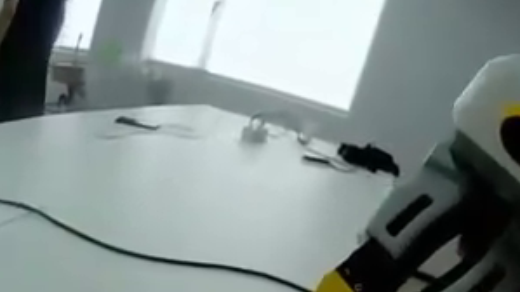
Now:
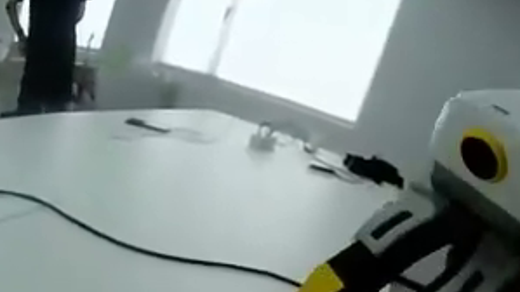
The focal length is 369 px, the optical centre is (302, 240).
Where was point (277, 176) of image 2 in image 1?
[270, 169]
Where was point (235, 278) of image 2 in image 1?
[228, 277]
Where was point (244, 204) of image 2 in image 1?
[236, 199]
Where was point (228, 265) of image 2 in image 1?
[221, 263]
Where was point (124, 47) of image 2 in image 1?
[112, 46]
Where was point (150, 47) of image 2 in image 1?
[139, 45]
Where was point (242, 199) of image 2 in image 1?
[235, 194]
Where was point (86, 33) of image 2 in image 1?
[74, 34]
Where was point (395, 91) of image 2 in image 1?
[387, 78]
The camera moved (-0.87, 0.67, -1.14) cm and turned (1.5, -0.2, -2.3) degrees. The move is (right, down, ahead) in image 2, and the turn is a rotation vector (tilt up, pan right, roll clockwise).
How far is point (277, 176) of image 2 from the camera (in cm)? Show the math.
Match in image 1: (270, 169)
Lens distortion: small
Corrected for the turn = (270, 169) rotated by (-1.5, 0.2, 2.3) degrees = (274, 178)
Disparity in x = 274 - 277 = -3 px, too small to triangulate
Depth by eye ≈ 114.1 cm
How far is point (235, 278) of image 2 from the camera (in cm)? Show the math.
Match in image 1: (228, 277)
Lens distortion: small
Corrected for the turn = (228, 277) rotated by (-1.5, 0.2, 2.3) degrees = (228, 284)
Disparity in x = 228 - 235 = -7 px, too small to triangulate
Depth by eye ≈ 52.8 cm
